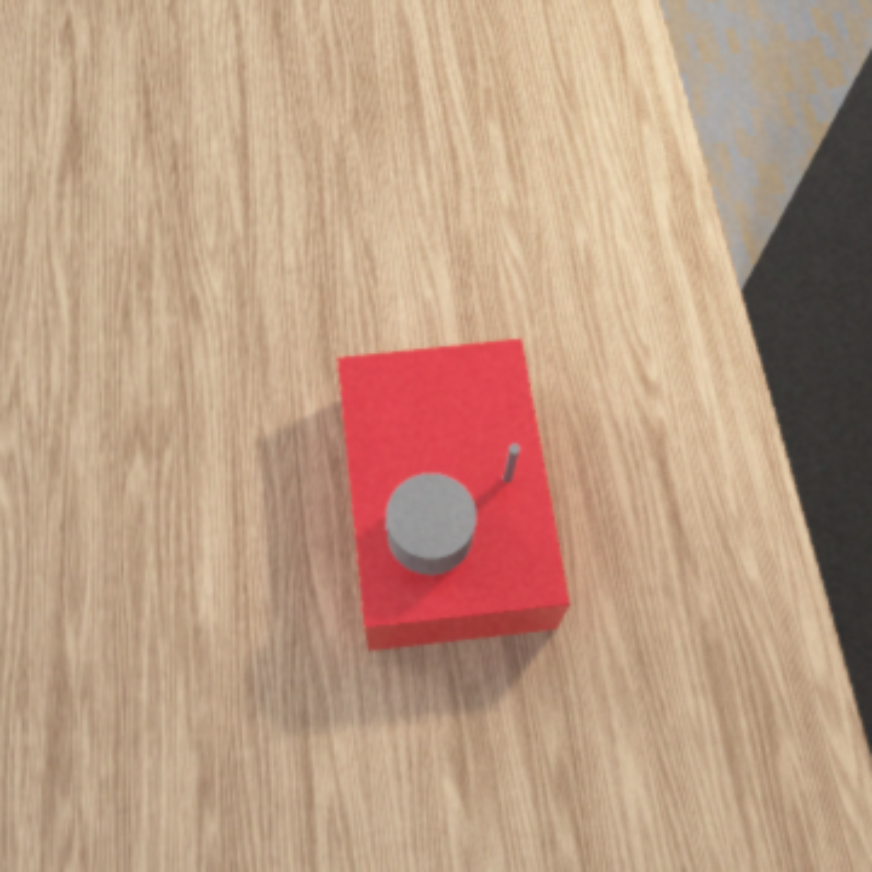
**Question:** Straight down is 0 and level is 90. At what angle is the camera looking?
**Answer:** 24°.

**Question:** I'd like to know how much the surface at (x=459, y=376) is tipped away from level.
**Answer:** 0°.

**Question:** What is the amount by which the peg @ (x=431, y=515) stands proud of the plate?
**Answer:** 0.027 m.

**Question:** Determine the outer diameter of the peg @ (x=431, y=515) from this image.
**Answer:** 0.042 m.

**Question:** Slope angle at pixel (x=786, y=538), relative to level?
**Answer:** 0°.

